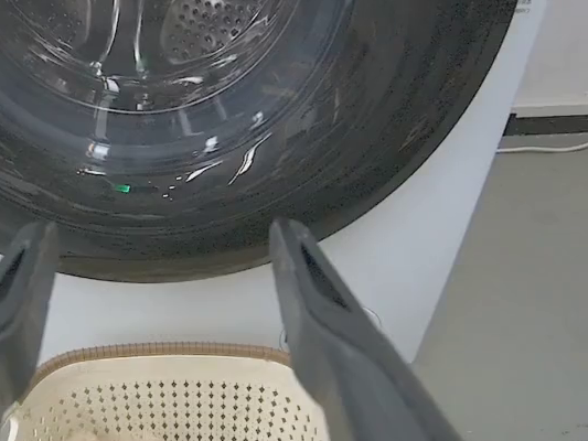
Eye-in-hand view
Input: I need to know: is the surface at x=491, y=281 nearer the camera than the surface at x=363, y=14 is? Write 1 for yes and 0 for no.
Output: 0
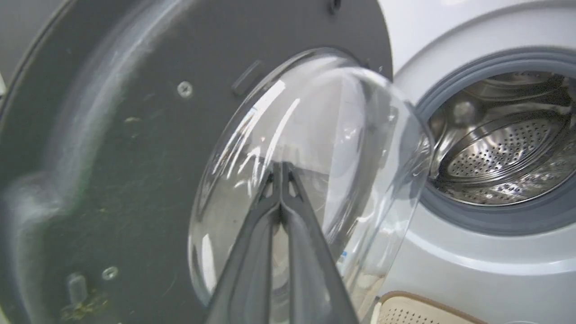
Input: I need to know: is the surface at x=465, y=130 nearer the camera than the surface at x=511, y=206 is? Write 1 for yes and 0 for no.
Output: 0
